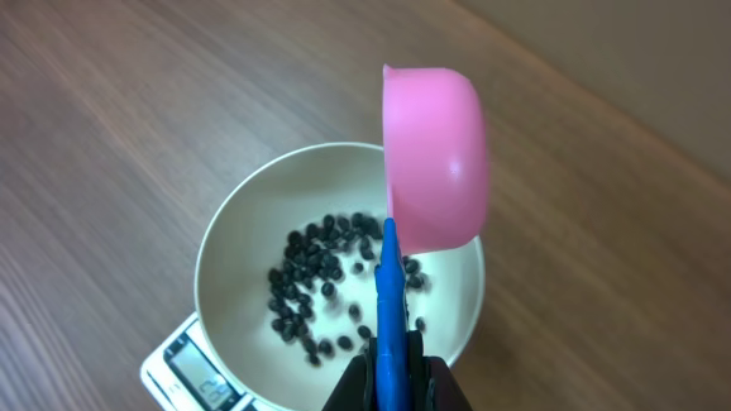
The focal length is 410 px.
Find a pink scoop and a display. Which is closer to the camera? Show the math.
Pink scoop: pixel (434, 137), depth ~ 12.3 cm
Display: pixel (211, 387), depth ~ 29.0 cm
Depths: 12.3 < 29.0
Closer to the camera: pink scoop
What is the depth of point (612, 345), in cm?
32.8
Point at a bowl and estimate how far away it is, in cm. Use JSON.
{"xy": [324, 178], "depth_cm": 29.2}
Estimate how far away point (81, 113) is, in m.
0.40
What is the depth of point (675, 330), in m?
0.33
